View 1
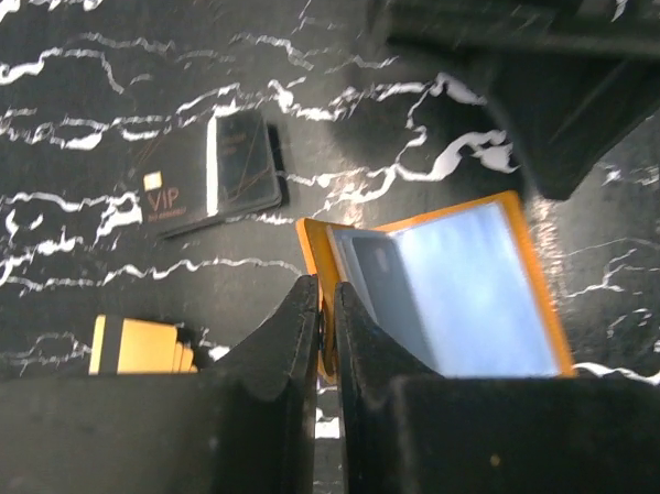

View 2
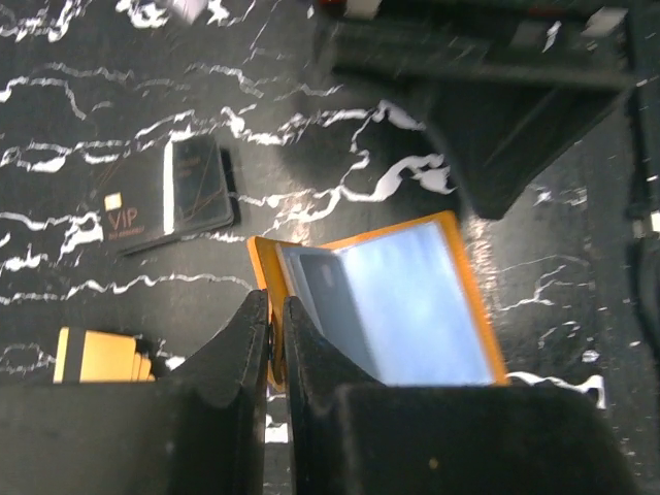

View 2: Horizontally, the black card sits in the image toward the left.
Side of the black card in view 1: left.
